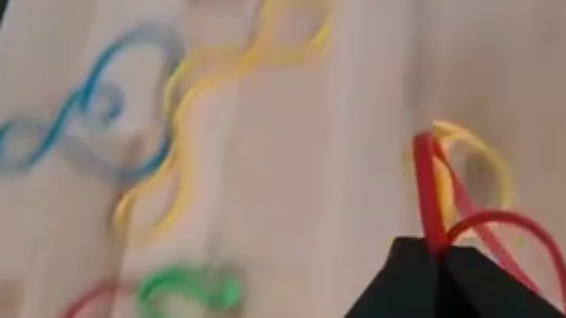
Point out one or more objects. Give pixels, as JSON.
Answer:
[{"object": "yellow rubber band", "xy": [444, 188]}]

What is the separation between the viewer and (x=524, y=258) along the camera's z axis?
261 millimetres

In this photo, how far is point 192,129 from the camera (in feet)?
1.049

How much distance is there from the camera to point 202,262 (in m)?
0.295

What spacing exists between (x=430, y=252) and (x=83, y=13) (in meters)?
0.302

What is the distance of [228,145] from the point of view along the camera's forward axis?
1.025 ft

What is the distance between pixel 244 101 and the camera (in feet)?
1.045

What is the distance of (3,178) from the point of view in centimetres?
33.4

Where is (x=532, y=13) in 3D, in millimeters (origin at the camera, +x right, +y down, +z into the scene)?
(119, -70, 298)

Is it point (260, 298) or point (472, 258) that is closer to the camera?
point (472, 258)

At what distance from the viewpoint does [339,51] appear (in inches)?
12.44

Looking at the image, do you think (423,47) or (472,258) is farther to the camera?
(423,47)

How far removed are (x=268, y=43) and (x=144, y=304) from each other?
13.4cm

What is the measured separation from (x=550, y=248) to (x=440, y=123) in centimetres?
7.3

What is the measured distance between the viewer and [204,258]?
0.296 m

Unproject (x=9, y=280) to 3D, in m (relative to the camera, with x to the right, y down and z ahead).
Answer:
(-0.121, 0.054, 0.315)

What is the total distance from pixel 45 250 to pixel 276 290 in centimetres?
11.0
